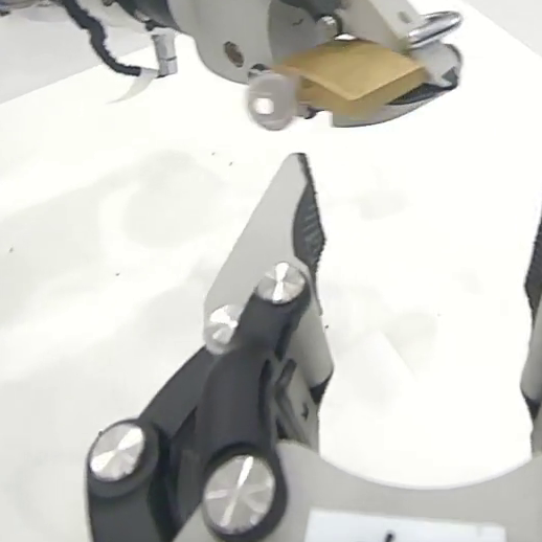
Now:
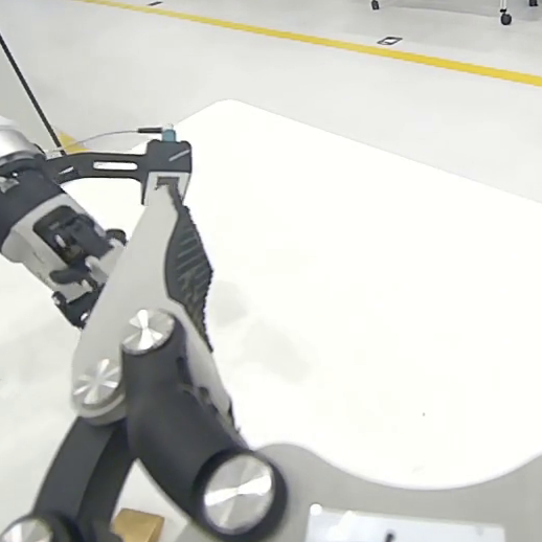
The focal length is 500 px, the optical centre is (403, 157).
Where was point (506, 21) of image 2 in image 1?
out of view
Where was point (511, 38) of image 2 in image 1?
out of view
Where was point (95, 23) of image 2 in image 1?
out of view
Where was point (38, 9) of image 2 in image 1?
out of view
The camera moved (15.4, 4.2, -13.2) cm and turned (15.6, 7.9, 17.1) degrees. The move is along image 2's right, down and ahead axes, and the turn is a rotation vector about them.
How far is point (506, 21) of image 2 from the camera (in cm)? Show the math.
In image 1: out of view, so can't triangulate
Depth by eye ≈ 310.1 cm
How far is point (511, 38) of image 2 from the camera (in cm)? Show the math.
In image 1: out of view, so can't triangulate
Depth by eye ≈ 291.7 cm
